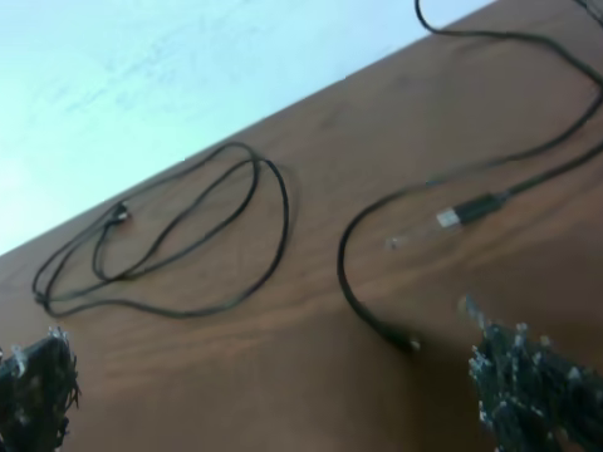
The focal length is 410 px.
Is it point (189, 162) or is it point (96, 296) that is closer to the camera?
point (96, 296)

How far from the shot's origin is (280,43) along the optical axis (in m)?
0.49

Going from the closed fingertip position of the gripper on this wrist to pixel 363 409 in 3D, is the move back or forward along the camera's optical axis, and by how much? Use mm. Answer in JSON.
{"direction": "forward", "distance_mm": 145}

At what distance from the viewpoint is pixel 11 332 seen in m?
0.46

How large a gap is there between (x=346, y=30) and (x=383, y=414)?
428 mm

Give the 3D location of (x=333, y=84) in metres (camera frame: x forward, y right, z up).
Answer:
(0.534, 0.040, 0.183)

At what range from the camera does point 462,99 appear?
40.3cm

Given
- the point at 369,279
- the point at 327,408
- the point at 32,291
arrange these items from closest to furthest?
1. the point at 327,408
2. the point at 369,279
3. the point at 32,291

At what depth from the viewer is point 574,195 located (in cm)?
28.3

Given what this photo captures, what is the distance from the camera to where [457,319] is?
0.839 feet

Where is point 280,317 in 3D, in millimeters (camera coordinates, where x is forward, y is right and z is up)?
(312, -17, -70)

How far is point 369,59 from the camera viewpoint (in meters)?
0.52

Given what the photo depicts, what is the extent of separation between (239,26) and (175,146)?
0.18 meters

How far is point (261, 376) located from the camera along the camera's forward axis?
282mm

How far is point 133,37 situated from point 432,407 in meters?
0.49

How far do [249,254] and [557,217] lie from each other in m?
0.24

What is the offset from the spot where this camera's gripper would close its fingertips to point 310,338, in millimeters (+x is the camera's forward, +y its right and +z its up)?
(193, 16, -44)

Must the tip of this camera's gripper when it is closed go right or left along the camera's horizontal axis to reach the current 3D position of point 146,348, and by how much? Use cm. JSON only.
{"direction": "left", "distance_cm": 12.8}

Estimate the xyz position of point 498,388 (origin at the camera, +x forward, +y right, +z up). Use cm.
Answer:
(8.2, 3.8, -3.1)

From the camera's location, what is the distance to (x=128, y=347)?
359 mm

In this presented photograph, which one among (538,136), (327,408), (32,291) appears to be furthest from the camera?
(32,291)

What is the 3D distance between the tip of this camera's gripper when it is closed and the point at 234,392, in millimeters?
208

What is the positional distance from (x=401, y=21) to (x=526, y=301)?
0.38 m

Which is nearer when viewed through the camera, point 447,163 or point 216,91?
point 447,163

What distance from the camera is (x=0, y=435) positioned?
0.07 meters

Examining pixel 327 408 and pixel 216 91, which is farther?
pixel 216 91

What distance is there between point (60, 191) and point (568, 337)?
0.63m
